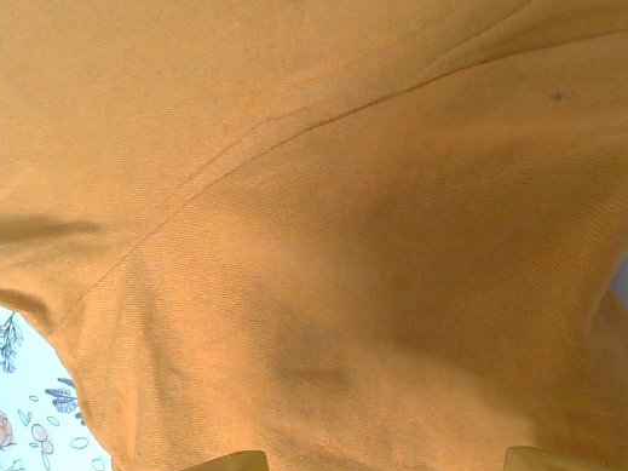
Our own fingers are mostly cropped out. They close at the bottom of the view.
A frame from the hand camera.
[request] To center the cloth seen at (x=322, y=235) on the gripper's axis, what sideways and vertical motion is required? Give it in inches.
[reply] Move the gripper 0.6 in to the left and 1.3 in up.
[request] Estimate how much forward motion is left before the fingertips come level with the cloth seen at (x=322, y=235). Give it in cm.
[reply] Still 4.6 cm.
